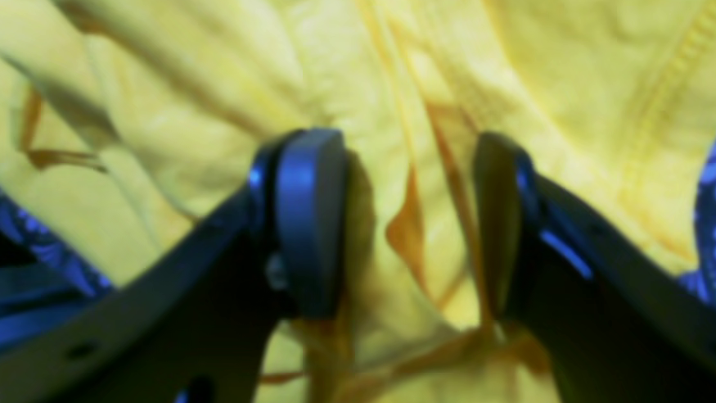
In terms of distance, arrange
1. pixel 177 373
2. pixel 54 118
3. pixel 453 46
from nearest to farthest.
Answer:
1. pixel 177 373
2. pixel 453 46
3. pixel 54 118

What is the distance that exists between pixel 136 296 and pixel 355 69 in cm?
6.0

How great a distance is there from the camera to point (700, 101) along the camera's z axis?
77mm

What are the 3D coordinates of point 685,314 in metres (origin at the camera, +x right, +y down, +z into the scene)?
(0.044, 0.015, 0.056)

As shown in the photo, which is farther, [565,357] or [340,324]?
[340,324]

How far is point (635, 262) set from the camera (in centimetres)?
6.6

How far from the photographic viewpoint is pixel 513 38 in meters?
0.091

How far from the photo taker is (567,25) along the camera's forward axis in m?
0.084

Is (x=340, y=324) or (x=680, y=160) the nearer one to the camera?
(x=680, y=160)

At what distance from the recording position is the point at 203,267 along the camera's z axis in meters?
0.075

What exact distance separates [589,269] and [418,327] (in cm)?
4.2

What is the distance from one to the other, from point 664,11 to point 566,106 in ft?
0.078

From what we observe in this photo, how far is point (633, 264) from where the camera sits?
66 millimetres

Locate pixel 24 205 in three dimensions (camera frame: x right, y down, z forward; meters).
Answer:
(-0.118, 0.001, 0.174)

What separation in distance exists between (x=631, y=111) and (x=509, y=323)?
51 millimetres

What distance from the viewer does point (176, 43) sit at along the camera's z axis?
0.108m

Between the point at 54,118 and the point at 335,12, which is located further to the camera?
the point at 54,118

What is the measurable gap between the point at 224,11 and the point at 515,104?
6.9 cm

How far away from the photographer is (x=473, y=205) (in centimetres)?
10.0

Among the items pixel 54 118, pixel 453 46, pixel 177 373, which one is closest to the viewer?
pixel 177 373

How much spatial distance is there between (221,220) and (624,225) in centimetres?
8.0

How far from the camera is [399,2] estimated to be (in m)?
0.098

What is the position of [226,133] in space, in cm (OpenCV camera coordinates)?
(-3.0, -1.6, 10.9)
